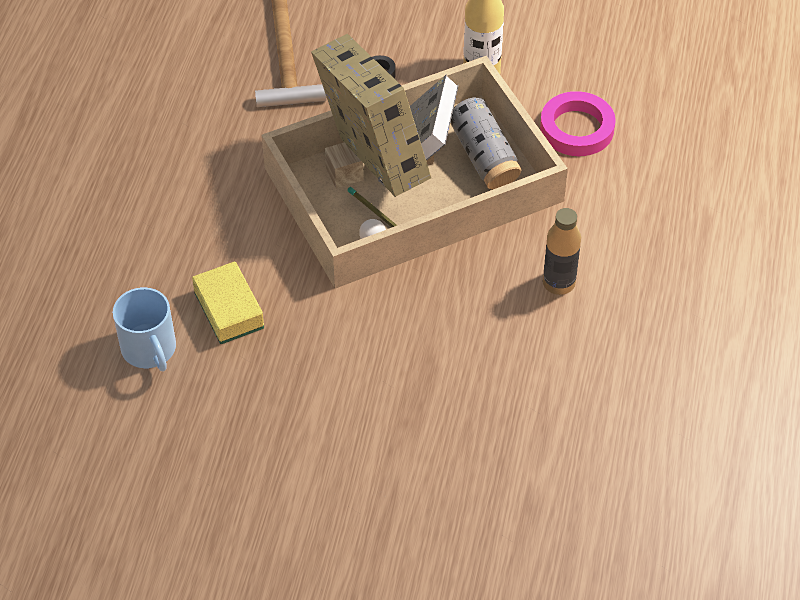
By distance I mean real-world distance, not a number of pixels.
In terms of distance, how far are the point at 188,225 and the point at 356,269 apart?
275mm

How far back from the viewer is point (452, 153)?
2.704 meters

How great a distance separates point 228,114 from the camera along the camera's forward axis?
276.0 cm

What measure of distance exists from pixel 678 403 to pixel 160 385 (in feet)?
2.361

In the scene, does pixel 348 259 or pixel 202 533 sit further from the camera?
pixel 348 259

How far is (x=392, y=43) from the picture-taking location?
2.854m

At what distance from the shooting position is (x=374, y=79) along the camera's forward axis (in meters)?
2.471

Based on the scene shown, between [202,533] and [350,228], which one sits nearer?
[202,533]

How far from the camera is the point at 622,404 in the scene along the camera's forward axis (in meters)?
2.426

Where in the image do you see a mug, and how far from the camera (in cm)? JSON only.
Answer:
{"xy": [144, 328], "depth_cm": 250.3}

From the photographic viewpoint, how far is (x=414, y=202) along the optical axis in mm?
2645

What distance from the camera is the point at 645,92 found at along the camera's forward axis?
278.6 centimetres

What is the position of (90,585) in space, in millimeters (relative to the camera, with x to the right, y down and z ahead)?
(-398, 368, 2260)

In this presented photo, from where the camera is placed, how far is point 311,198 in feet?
8.695

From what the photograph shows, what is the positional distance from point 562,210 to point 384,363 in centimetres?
32.9

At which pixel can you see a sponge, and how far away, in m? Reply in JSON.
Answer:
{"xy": [228, 302], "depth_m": 2.488}

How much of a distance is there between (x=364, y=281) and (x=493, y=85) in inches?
15.57

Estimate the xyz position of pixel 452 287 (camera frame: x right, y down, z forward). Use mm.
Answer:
(76, -18, 2551)
